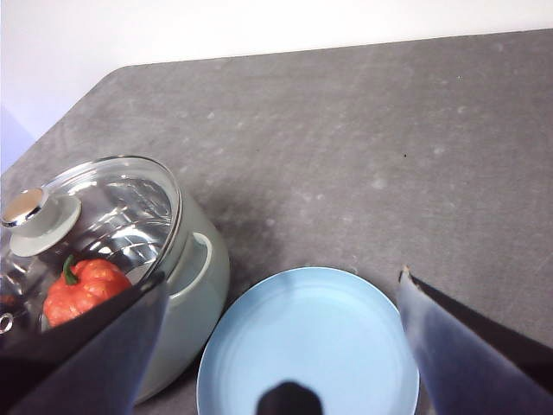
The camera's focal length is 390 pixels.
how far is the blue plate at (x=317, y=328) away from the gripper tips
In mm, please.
273
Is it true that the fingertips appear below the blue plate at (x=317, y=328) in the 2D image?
no
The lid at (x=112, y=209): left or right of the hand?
left
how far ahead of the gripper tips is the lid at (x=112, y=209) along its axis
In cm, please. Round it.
32
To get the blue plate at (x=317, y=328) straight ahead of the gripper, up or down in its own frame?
down
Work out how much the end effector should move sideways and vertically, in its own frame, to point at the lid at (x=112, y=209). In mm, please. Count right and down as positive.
-204, 101
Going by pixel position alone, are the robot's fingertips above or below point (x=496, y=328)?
above
